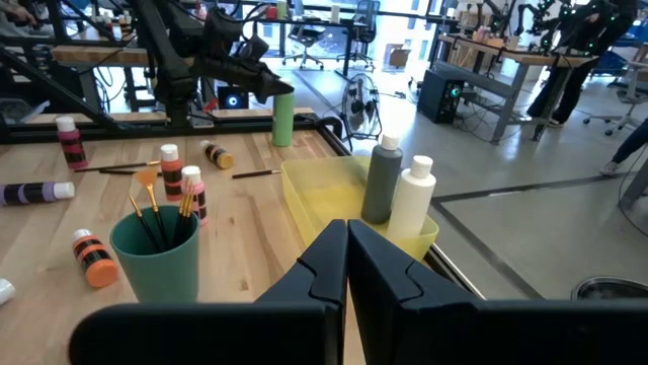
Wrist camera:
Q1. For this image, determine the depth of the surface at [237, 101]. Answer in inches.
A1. 92.6

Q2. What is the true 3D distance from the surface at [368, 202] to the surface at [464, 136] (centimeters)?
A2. 307.0

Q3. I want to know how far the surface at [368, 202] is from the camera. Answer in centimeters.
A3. 57.3

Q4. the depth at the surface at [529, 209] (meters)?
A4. 2.233

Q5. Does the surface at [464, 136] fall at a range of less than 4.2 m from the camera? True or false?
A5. True.

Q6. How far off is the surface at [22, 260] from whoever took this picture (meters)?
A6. 0.442

